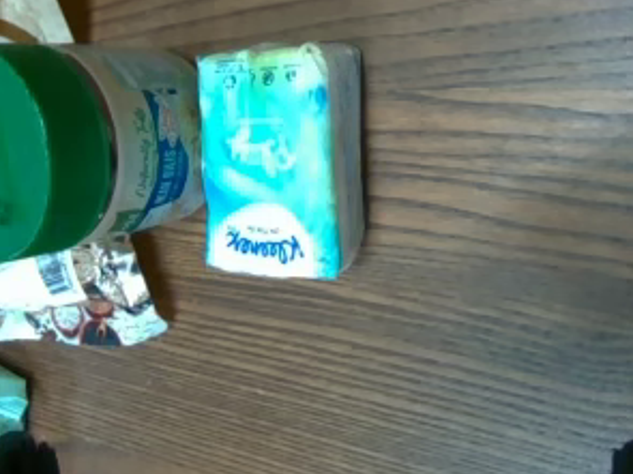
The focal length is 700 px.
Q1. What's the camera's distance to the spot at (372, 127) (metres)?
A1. 0.234 metres

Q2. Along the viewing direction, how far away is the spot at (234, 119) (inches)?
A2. 9.0 inches

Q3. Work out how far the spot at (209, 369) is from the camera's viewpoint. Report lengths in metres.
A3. 0.291 metres

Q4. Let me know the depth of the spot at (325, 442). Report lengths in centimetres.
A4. 26.9 centimetres

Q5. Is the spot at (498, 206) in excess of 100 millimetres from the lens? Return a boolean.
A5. true

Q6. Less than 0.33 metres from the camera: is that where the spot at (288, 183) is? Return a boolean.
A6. true

